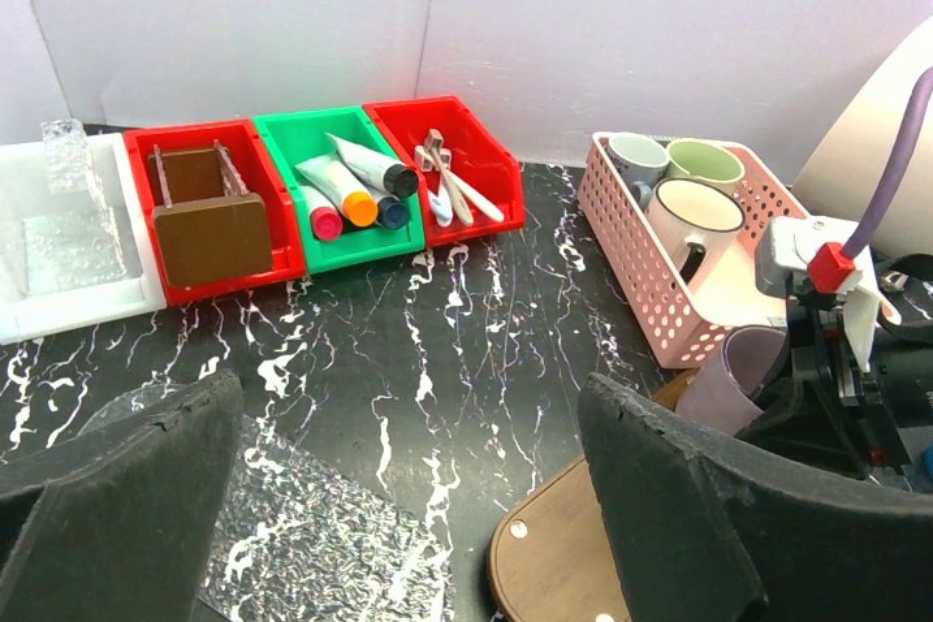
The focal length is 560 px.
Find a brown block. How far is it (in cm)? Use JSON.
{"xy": [211, 230], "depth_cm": 40.9}
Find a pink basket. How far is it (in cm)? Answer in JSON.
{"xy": [686, 319], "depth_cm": 48.4}
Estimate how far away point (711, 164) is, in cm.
64.8
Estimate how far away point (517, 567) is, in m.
0.364
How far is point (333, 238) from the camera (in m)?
0.514
